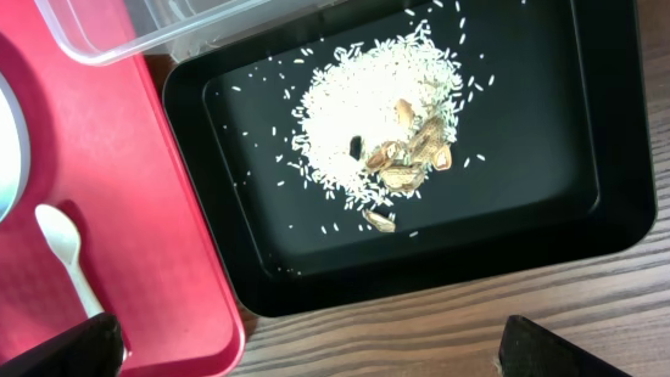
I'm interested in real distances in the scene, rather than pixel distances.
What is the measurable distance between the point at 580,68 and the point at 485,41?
0.201 ft

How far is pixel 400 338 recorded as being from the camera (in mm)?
323

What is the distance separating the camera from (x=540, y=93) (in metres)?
0.26

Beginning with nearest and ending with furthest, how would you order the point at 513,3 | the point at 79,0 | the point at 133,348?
the point at 79,0, the point at 513,3, the point at 133,348

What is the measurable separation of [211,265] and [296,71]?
0.17 m

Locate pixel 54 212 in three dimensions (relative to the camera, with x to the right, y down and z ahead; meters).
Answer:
(-0.231, 0.019, 0.308)

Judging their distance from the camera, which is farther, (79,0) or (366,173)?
(366,173)

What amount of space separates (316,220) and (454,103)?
0.13 m

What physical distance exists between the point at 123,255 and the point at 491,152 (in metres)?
0.30

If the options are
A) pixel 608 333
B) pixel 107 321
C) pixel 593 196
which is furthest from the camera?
pixel 608 333

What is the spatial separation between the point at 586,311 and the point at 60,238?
42.0 centimetres

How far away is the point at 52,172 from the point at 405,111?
28.5cm

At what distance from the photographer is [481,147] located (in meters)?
0.27

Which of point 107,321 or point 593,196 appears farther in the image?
point 593,196

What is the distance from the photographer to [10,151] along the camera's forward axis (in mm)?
305

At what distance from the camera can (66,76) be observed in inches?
11.35

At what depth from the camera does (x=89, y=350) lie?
0.256 ft

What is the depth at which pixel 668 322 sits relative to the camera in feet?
0.97

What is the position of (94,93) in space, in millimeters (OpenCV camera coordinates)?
(-184, -73, 289)

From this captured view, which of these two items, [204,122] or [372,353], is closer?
[204,122]

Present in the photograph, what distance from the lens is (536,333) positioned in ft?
0.28

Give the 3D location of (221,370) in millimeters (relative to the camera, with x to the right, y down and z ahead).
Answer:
(-97, 155, 330)

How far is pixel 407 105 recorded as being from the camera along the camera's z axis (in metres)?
0.26
